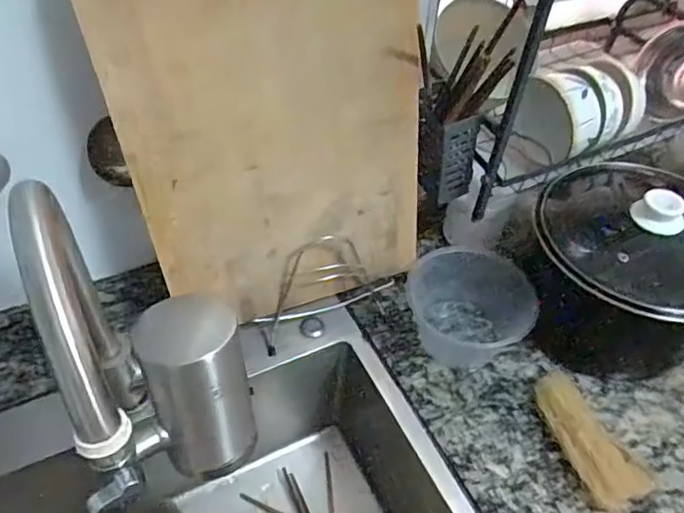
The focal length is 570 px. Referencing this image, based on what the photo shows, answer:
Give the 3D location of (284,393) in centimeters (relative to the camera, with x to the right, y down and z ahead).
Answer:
(-8.0, 19.1, 79.6)

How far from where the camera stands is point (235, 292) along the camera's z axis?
58.7 cm

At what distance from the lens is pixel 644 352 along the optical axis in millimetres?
635

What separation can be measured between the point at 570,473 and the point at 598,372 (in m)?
0.130

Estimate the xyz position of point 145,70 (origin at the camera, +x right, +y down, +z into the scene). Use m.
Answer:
(-0.152, -0.145, 0.442)

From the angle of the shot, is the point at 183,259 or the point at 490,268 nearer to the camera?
the point at 183,259

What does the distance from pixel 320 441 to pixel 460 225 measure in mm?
350

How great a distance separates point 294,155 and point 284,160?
0.40 inches

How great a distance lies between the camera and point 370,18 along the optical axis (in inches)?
19.40

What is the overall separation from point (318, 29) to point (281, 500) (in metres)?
0.586

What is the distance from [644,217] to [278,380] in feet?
1.644

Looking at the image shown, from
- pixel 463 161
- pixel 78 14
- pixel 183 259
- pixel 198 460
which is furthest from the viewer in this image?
pixel 463 161

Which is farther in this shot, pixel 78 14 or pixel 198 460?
pixel 78 14

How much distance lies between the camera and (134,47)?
1.407 feet

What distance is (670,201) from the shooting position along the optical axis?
57.0cm

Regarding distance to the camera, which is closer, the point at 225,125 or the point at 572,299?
the point at 225,125

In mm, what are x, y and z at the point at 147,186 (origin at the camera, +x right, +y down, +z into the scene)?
(-169, -61, 494)

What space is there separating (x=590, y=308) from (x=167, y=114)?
48.9 cm

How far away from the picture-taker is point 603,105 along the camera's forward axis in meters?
0.663

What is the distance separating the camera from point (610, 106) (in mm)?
666

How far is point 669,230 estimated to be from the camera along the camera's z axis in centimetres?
57.4

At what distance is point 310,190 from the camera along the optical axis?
564 millimetres

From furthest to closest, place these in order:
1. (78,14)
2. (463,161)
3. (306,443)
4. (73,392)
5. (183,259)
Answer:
(306,443) → (463,161) → (183,259) → (78,14) → (73,392)
